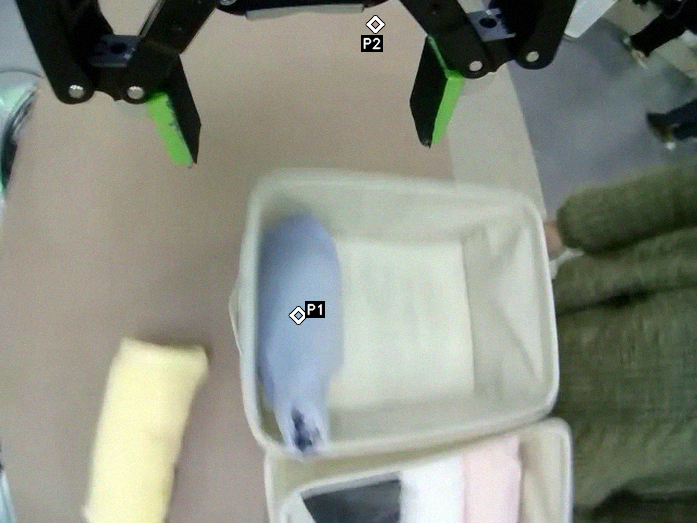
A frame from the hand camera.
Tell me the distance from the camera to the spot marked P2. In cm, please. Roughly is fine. 56
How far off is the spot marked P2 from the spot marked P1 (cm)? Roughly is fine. 50
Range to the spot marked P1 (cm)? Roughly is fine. 30
